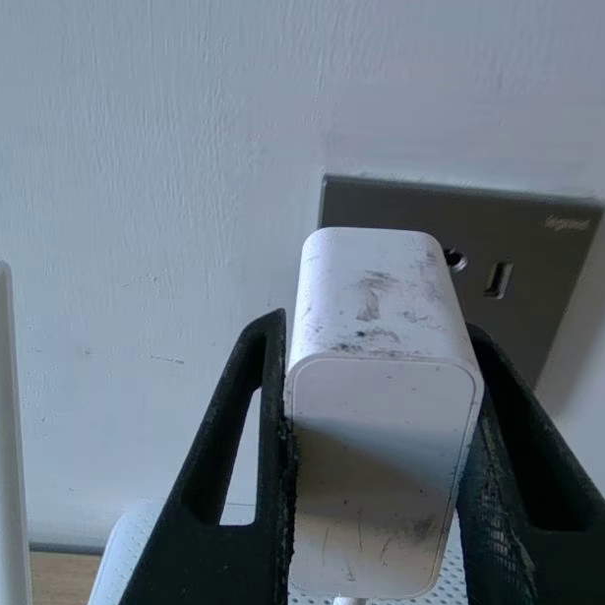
(1) Suppose the adapter gets packed so it sits right over the wall socket. In the photo, does the adapter move right or left?
Solution: Right.
(2) If a sheet were pulled sideways across the picture so it covered the adapter before the wall socket, which side would it come from, right or left?
Solution: Left.
(3) Suppose you list the objects from nearest to farthest relative to the camera. Is the adapter listed later than the wall socket?
Solution: No.
(4) Reading the image line by line, starting at the top like a page of text, which of the wall socket or the adapter comes later?
Solution: The adapter.
(5) Were the two exactly the same model, which would appear bigger in this gripper's view, the wall socket or the adapter?
Solution: The adapter.
